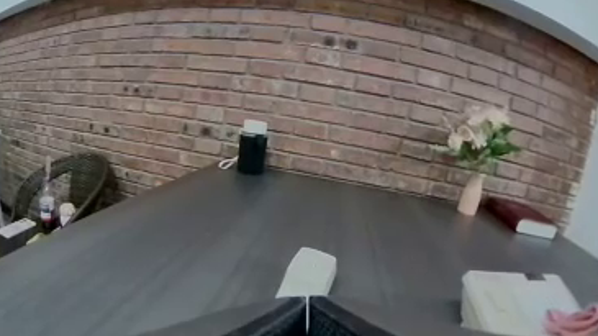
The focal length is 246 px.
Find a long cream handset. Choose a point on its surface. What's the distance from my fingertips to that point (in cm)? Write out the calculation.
Where the fingertips would meet: at (320, 285), depth ~ 11.0 cm
Long cream handset: at (308, 273), depth ~ 25.1 cm
Forward = object depth - fingertip depth = 25.1 - 11.0 = 14.1 cm
Right of the fingertips ~ -0.2 cm
Down from the fingertips ~ 5.5 cm
Straight-line distance = sqrt(forward**2 + right**2 + down**2) = sqrt(14.1**2 + (-0.2)**2 + 5.5**2) = 15.1 cm
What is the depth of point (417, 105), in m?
0.740
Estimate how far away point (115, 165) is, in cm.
93.2
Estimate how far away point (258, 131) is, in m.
0.704
